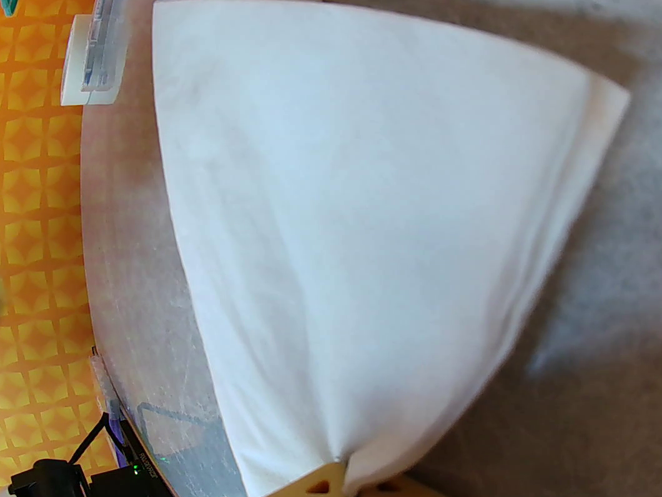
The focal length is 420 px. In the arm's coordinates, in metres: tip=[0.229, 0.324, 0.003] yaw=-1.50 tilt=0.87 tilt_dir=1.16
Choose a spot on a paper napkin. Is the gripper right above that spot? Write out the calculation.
Paper napkin: at (365, 215)
Going straight down, the gripper lands at: (364, 463)
Error right in the picture ≈ 0.010 m
Error up in the picture ≈ 0.058 m
Picture right, in the arm's axes = (cos(yaw), sin(yaw)) = (cos(-1.50), sin(-1.50)) = (0.071, -0.997)
Picture up, in the arm's axes = (-sin(yaw), cos(yaw)) = (0.997, 0.071)
Move = error right · picture right + error up · picture up = 0.010 · (0.071, -0.997) + 0.058 · (0.997, 0.071) = (0.059, -0.006) m
New position = tip + move = (0.229, 0.324) + (0.059, -0.006) = (0.288, 0.318) m
Distance to move = √(0.059² + (-0.006)²) = 0.059 m
Lined up (within 0.02 m)? 0.059 ≥ 0.02, so no
